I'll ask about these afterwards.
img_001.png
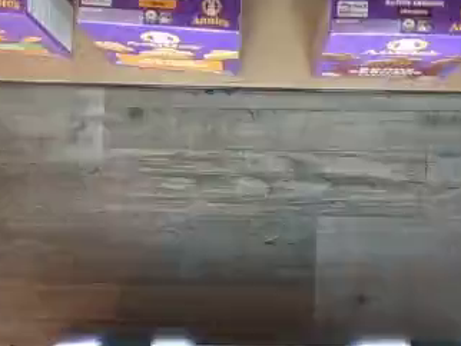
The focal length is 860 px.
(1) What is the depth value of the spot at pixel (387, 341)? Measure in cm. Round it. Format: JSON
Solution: {"value_cm": 99}
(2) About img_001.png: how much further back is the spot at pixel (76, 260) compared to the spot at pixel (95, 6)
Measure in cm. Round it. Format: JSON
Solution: {"value_cm": 26}
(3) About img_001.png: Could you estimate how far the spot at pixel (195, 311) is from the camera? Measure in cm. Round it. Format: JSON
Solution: {"value_cm": 99}
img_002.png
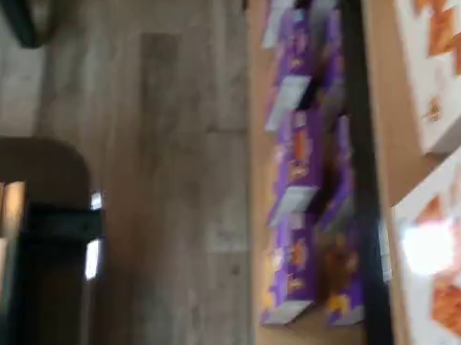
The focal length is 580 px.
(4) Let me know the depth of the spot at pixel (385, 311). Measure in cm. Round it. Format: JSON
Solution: {"value_cm": 39}
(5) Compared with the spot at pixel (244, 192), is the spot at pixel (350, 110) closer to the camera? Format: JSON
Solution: {"value": true}
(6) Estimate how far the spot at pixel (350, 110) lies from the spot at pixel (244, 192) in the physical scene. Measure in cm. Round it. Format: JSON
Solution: {"value_cm": 70}
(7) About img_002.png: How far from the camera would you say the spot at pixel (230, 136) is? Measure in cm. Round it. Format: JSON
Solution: {"value_cm": 124}
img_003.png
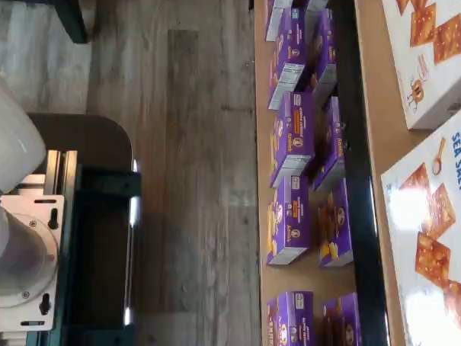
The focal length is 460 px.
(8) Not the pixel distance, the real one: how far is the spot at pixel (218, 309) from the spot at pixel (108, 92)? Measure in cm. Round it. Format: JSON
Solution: {"value_cm": 58}
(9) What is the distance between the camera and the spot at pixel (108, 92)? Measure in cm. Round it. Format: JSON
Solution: {"value_cm": 113}
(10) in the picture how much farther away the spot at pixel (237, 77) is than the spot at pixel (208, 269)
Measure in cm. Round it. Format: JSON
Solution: {"value_cm": 17}
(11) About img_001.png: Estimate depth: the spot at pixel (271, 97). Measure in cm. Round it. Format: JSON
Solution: {"value_cm": 100}
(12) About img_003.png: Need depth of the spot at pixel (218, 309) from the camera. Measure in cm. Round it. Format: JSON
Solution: {"value_cm": 97}
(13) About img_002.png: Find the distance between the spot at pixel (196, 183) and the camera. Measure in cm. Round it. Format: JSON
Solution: {"value_cm": 118}
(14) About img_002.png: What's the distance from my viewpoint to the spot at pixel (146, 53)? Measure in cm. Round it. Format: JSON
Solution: {"value_cm": 131}
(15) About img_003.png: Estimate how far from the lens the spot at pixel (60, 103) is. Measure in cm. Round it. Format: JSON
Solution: {"value_cm": 111}
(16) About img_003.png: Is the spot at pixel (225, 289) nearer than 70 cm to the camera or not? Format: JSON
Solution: {"value": false}
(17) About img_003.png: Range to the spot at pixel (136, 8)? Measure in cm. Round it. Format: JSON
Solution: {"value_cm": 122}
